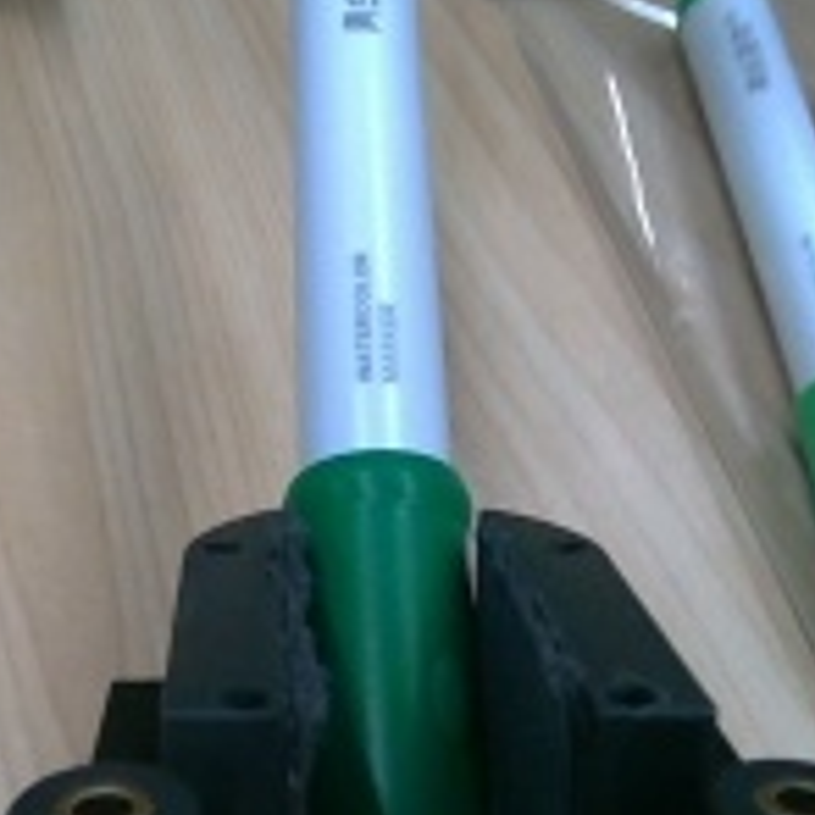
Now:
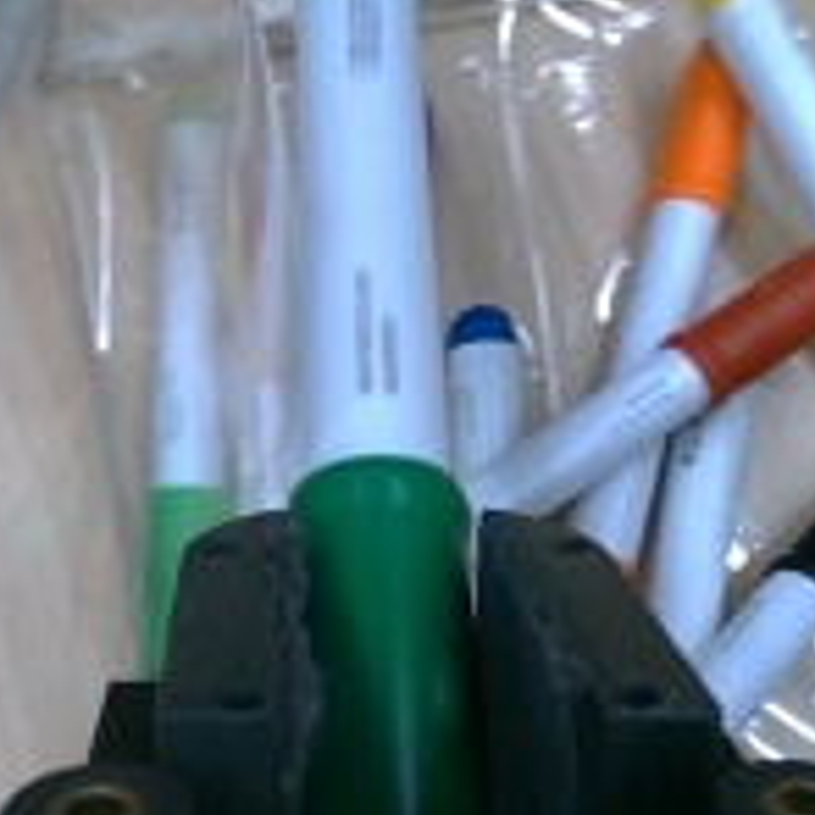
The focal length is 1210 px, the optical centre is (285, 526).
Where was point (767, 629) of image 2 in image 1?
out of view
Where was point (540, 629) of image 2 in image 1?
on the gripper
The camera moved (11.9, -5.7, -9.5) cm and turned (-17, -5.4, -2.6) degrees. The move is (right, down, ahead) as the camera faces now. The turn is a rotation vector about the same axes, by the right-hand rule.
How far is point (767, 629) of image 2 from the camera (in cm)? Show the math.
Same point in image 1: out of view, so can't triangulate
Depth: about 23.0 cm
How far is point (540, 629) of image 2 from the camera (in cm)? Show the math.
Same point in image 1: it moves with the camera, so can't triangulate
Depth: about 8.5 cm
